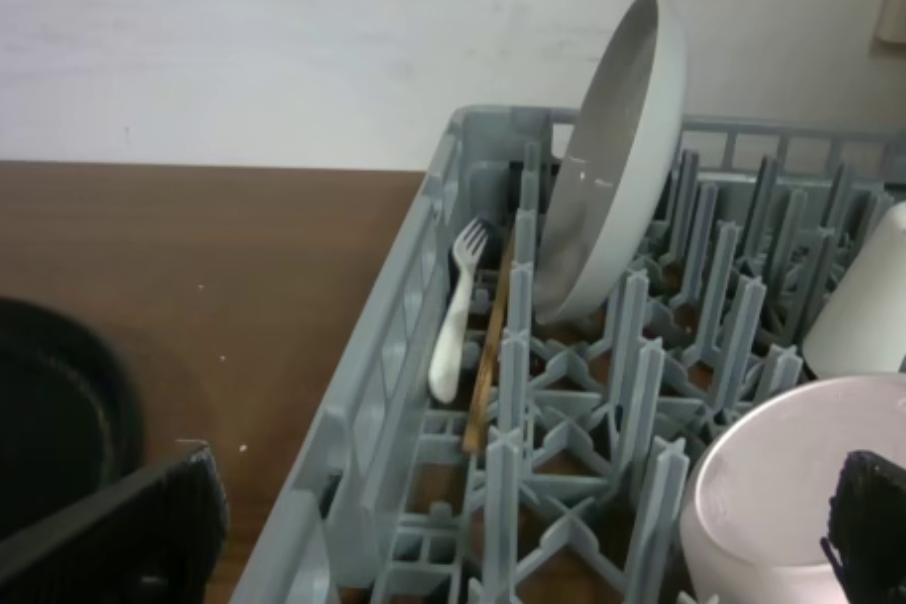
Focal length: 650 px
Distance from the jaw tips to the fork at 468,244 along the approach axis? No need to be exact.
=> 33 cm
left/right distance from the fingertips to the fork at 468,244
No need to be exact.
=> left by 4 cm
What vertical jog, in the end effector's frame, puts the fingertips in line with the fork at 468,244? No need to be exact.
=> down by 11 cm
